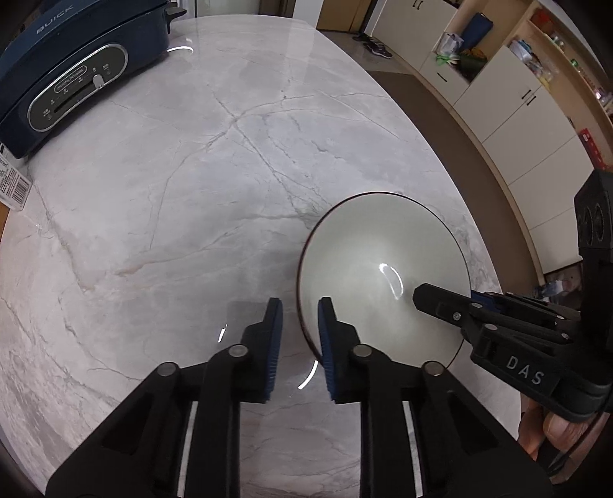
what is distance of the point at (147, 229) to the camera -> 165 mm.
Distance from camera to the marble table at (192, 172): does it exceed 100 mm? Write 1 for yes and 0 for no. (Use "none" if it's out of view.) -> 1
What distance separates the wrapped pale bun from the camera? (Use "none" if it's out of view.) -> none
From this vantage point, how far off is the point at (484, 364)? -> 109 mm.
How far back from the lens is the white bowl? (Use "none" if it's out of view.) -> 171 mm.
